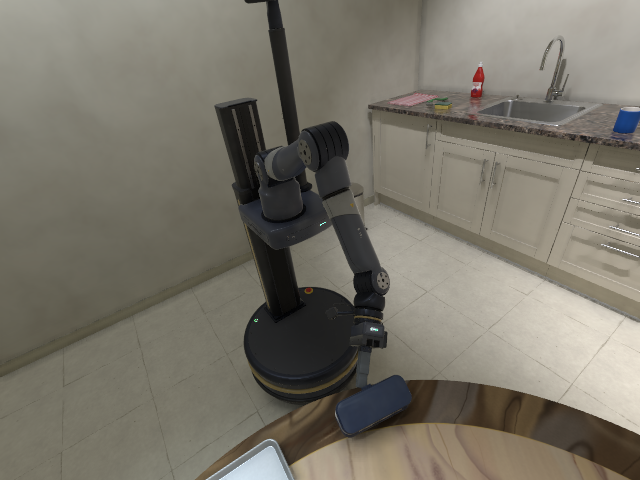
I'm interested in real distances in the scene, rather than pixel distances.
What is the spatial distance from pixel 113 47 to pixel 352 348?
1.831m

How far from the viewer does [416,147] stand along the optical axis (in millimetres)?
2328

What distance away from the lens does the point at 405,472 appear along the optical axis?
58.4 centimetres

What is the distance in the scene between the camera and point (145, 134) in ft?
5.758

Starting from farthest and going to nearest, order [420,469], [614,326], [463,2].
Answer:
[463,2] > [614,326] > [420,469]

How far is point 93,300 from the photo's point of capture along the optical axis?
195.2cm

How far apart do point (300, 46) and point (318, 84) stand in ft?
0.874

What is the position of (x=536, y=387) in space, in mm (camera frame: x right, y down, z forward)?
(980, 668, 1430)

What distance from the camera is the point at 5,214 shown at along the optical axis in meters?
1.554

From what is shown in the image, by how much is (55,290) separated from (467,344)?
2.308 metres

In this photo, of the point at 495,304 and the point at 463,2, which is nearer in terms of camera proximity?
the point at 495,304

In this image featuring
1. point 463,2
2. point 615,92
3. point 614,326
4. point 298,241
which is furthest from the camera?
point 463,2

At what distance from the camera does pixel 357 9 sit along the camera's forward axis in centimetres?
217.1

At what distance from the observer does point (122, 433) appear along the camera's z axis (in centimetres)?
147.3

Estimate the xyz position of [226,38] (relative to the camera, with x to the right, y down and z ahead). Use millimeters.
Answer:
(-530, -1143, 1792)

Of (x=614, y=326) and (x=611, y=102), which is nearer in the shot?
(x=614, y=326)

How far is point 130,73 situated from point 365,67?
1.596m

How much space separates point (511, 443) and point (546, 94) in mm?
2135

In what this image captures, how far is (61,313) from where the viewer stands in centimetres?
187.9

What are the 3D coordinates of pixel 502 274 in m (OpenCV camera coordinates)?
(1.183, 0.224, 2.048)

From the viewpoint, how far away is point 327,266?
7.621ft

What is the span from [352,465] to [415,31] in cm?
293.3

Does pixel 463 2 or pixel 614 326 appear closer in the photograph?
pixel 614 326
